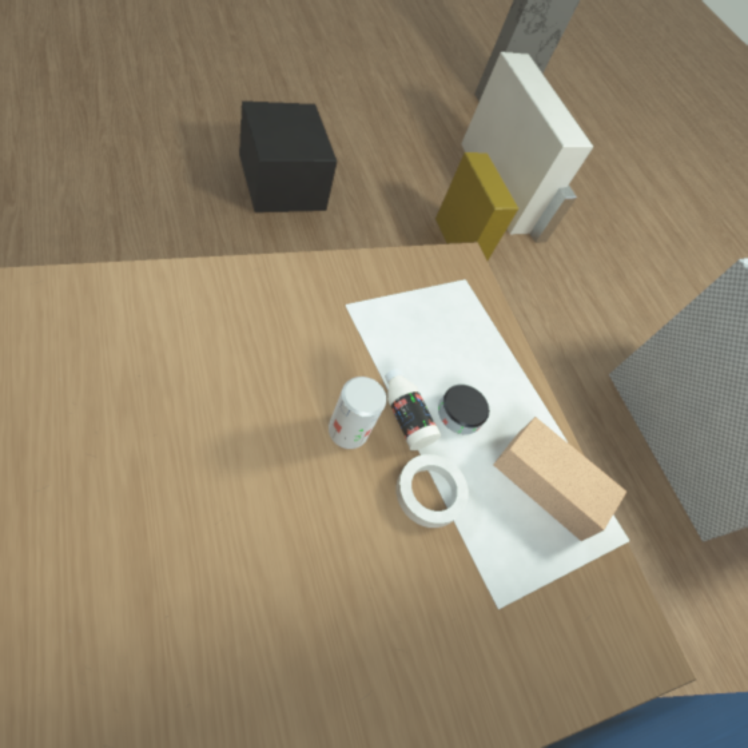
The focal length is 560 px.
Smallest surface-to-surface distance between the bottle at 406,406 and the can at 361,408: 4.5 cm
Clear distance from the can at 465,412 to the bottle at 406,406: 3.0 cm
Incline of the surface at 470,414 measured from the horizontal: 0°
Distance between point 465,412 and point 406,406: 11.0 cm
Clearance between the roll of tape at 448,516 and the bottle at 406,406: 1.8 cm
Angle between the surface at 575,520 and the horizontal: 90°
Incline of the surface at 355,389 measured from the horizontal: 1°
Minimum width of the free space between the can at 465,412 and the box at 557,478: 5.5 cm
